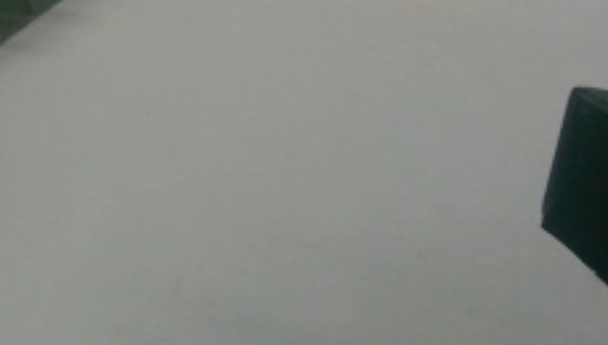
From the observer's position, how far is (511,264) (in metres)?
0.17

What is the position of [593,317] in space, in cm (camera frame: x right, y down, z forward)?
(7.1, 3.5, 15.8)

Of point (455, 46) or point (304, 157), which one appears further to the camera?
point (455, 46)

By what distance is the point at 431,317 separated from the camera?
158mm

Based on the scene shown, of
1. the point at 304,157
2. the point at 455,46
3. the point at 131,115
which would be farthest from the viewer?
the point at 455,46

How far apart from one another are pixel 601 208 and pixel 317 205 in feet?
0.36

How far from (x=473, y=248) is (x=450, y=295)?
0.062ft

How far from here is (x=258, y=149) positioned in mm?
209

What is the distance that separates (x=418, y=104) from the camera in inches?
8.87

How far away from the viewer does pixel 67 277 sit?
16.9 centimetres

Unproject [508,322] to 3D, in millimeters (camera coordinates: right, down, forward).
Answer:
(50, 37, 157)

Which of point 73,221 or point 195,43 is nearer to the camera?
point 73,221

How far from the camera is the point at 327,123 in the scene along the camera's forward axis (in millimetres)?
219

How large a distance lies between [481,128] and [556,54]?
0.199 feet

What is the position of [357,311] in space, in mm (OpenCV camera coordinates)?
(13, 36, 159)

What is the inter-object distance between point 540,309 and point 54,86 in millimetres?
205

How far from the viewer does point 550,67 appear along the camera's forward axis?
0.24 m

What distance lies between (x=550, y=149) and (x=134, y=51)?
0.590ft

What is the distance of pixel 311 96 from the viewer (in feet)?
0.76

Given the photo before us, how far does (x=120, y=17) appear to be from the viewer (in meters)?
0.29

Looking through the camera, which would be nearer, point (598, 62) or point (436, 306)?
point (436, 306)

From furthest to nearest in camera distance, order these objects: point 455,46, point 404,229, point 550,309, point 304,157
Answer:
point 455,46
point 304,157
point 404,229
point 550,309

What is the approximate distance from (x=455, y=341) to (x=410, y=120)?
89 millimetres
